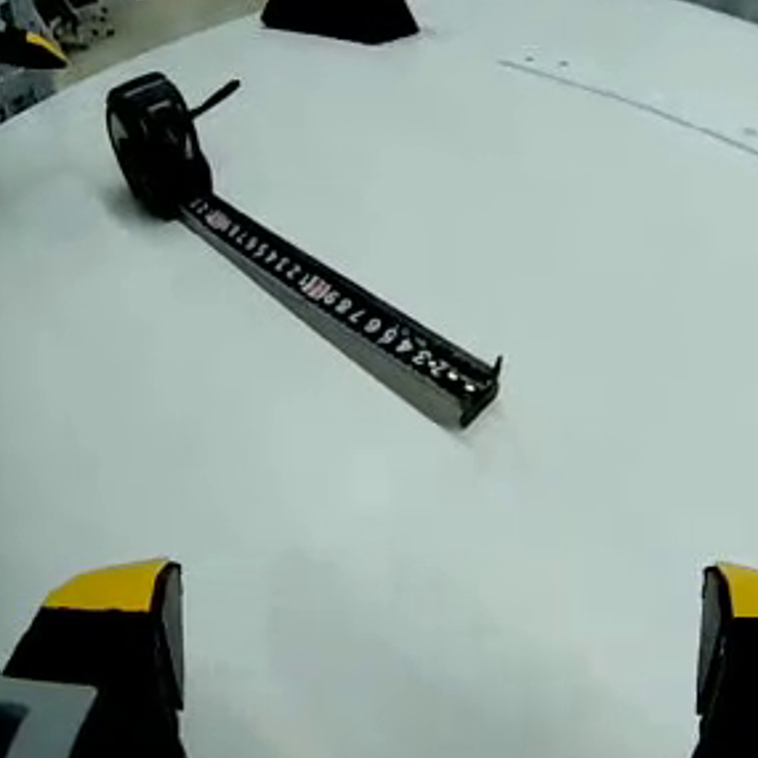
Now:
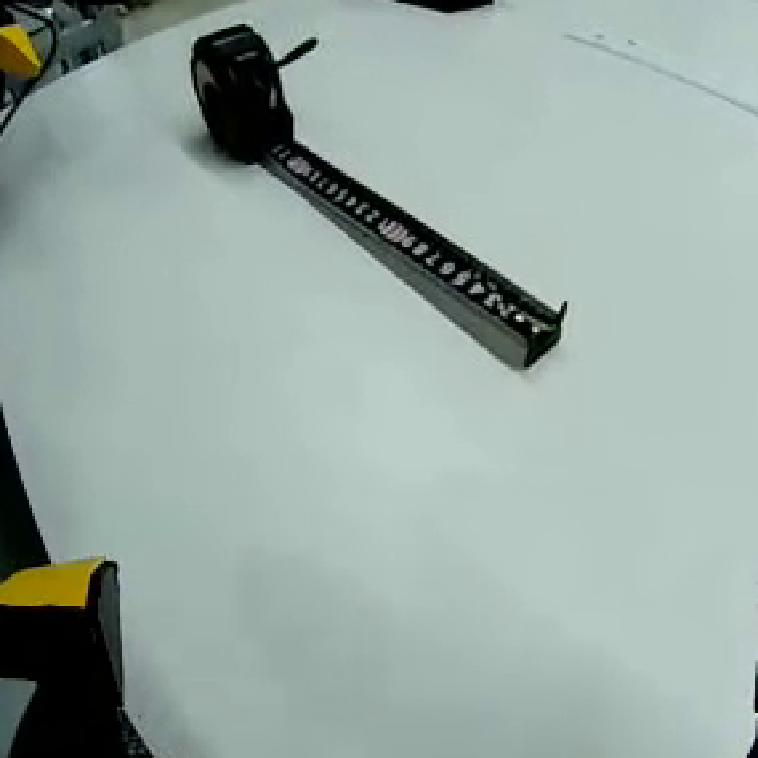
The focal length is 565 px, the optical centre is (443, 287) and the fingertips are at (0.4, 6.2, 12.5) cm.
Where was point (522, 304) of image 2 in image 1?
[454, 360]
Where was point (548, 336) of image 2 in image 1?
[484, 394]
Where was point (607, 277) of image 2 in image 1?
[545, 321]
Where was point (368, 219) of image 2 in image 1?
[288, 275]
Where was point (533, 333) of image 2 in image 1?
[467, 392]
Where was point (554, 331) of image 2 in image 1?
[490, 387]
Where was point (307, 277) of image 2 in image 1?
[228, 342]
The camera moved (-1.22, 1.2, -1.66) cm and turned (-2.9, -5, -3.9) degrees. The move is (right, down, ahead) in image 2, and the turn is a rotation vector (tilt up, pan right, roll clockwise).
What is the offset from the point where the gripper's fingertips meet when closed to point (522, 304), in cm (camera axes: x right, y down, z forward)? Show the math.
In image 1: (454, 360)
Lens distortion: small
With the camera's turn undone = (454, 360) rotated by (2.9, 5, 3.9) degrees = (499, 334)
Shift in y = 334 − 304 = 30 px
Pixels from centre = 334 − 287 = 47 px
Depth = (focal length × move down − pixels from centre × move ahead) / shift = (565 × 1.2 − 47 × (-1.66)) / 30 = (678 − (-78.02)) / 30 = 756.02 / 30 = 25.2 cm
Right of the camera = (x − centre x) × depth / focal length = (522 − 443) × 25.2 / 565 = 3.5 cm
Down from the camera = (y − centre y) × depth / focal length = (304 − 287) × 25.2 / 565 = 0.8 cm
Offset = (right, down, depth) − fingertips = (3.5, 0.8, 25.2) − (0.4, 6.2, 12.5) = (3.1, -5.4, 12.7) cm
Between the fingers? no
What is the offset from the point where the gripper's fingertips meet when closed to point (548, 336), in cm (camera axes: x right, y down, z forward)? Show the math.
In image 1: (484, 394)
Lens distortion: small
With the camera's turn undone = (484, 394) rotated by (2.9, 5, 3.9) degrees = (527, 370)
Shift in y = 370 − 336 = 34 px
Pixels from centre = 370 − 287 = 83 px
Depth = (focal length × move down − pixels from centre × move ahead) / shift = (565 × 1.2 − 83 × (-1.66)) / 34 = (678 − (-137.78)) / 34 = 815.78 / 34 = 24.0 cm
Right of the camera = (x − centre x) × depth / focal length = (548 − 443) × 24.0 / 565 = 4.5 cm
Down from the camera = (y − centre y) × depth / focal length = (336 − 287) × 24.0 / 565 = 2.1 cm
Offset = (right, down, depth) − fingertips = (4.5, 2.1, 24.0) − (0.4, 6.2, 12.5) = (4.1, -4.1, 11.5) cm
Between the fingers? no
